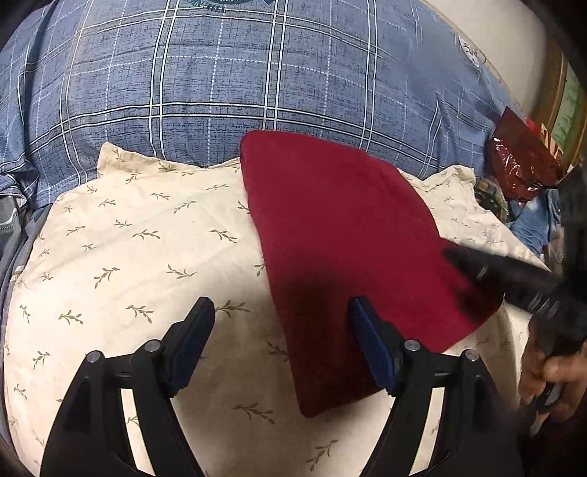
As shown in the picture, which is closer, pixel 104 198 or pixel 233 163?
pixel 104 198

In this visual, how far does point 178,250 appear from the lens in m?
0.17

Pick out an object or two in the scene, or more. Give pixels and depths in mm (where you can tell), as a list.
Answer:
- dark red cloth [349,228]
- cream leaf-print pillow [146,257]: 163 mm
- blue plaid bedcover [219,73]: 225 mm
- shiny red bag [520,161]

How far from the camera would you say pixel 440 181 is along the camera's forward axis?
379 millimetres

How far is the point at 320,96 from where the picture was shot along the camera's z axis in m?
0.27

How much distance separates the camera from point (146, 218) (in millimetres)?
199

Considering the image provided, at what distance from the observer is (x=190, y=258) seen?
0.567ft

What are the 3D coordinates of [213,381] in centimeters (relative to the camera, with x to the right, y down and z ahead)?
(-4.1, 8.4, 11.1)

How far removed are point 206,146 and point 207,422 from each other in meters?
0.30

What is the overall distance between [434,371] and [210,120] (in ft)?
1.03

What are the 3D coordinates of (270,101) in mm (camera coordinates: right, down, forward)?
(-17, -183, 259)

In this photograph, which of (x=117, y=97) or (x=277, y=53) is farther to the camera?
(x=277, y=53)

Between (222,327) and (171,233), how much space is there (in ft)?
0.33

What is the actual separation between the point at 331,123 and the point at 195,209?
0.23m

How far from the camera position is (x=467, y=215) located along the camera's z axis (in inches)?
13.35

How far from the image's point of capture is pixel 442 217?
0.29 meters

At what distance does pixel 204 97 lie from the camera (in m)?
0.23

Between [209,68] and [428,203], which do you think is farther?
[428,203]
